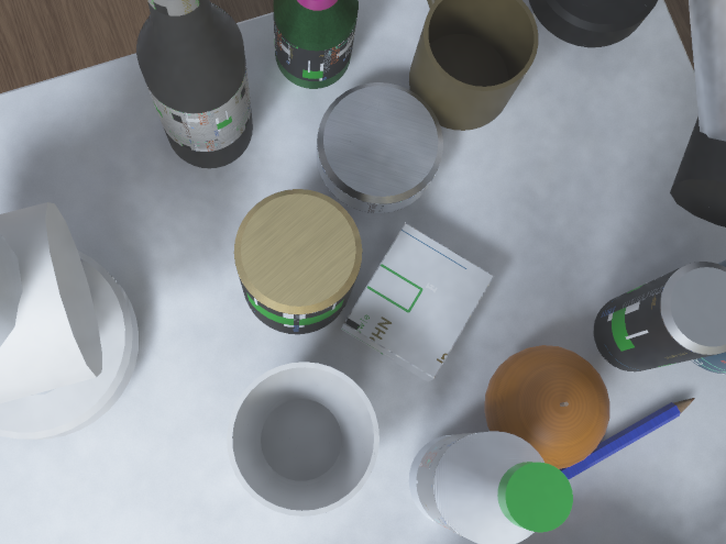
The bottle @ (x=488, y=487) has a depth from the camera of 47.0 centimetres.
The camera sees the box @ (x=417, y=302) at a depth of 64.8 centimetres.
The range from the camera to the can @ (x=674, y=319) is 55.4 centimetres.
The camera is separated from the spot at (x=266, y=497) by 55.5 centimetres.
